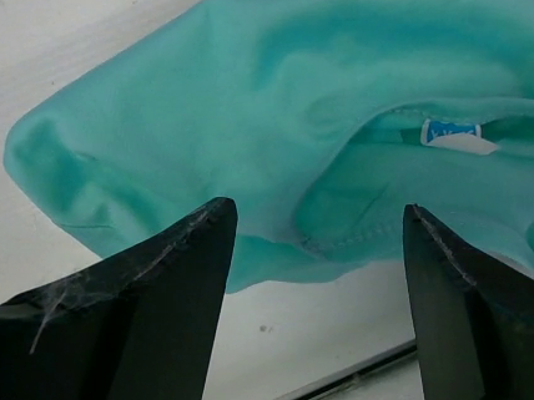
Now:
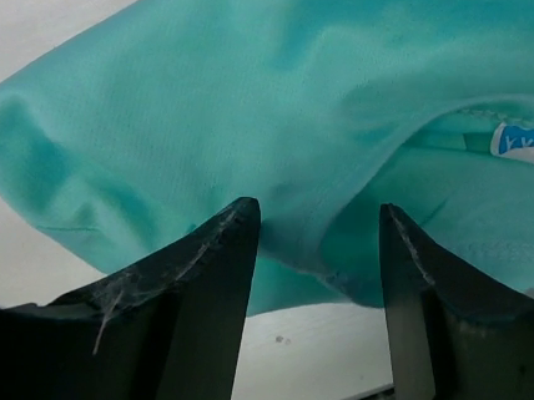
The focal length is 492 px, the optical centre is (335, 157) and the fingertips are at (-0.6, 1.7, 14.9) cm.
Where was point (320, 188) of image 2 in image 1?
[290, 179]
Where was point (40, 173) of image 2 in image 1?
[63, 181]
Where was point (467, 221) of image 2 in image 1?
[406, 198]
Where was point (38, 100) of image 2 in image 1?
[65, 120]
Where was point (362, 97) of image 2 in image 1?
[319, 107]
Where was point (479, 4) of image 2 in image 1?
[405, 31]
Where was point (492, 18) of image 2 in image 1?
[415, 41]
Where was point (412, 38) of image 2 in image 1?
[355, 59]
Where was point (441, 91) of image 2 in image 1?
[378, 98]
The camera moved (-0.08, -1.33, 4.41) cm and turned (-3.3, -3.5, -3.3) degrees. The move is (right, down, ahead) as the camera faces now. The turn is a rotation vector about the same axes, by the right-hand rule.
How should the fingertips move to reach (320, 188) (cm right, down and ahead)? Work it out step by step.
Match in image 1: (290, 179)
Lens distortion: small
Without the rotation = (290, 179) rotated by (3.3, 3.5, 3.3) degrees = (320, 149)
Shift in y = 149 - 188 = -39 px
Pixels from centre = 149 - 157 = -8 px
Depth = (focal length · move down - pixels from centre · move ahead) / shift = (492 · (-1.33) - (-8) · 4.41) / (-39) = (-654.36 - (-35.28)) / (-39) = -619.08 / (-39) = 15.9 cm
Right of the camera = (x - centre x) · depth / focal length = (320 - 335) · 15.9 / 492 = -0.5 cm
Down from the camera = (y - centre y) · depth / focal length = (188 - 157) · 15.9 / 492 = 1.0 cm
From the fingertips = (right, down, depth) - fingertips = (-0.5, 1.0, 15.9) - (-0.6, 1.7, 14.9) = (0.1, -0.7, 1.0) cm
Between the fingers? maybe
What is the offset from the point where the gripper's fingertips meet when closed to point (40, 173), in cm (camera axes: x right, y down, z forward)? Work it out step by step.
Match in image 1: (63, 181)
Lens distortion: small
Without the rotation = (63, 181) rotated by (3.3, 3.5, 3.3) degrees = (101, 138)
Shift in x = 101 - 40 = 61 px
Pixels from centre = 101 - 335 = -234 px
Depth = (focal length · move right - pixels from centre · move ahead) / shift = (492 · (-0.08) - (-234) · 4.41) / 61 = (-39.36 - (-1031.94)) / 61 = 992.58 / 61 = 16.3 cm
Right of the camera = (x - centre x) · depth / focal length = (40 - 335) · 16.3 / 492 = -9.8 cm
Down from the camera = (y - centre y) · depth / focal length = (173 - 157) · 16.3 / 492 = 0.5 cm
From the fingertips = (right, down, depth) - fingertips = (-9.8, 0.5, 16.3) - (-0.6, 1.7, 14.9) = (-9.2, -1.2, 1.4) cm
Between the fingers? no
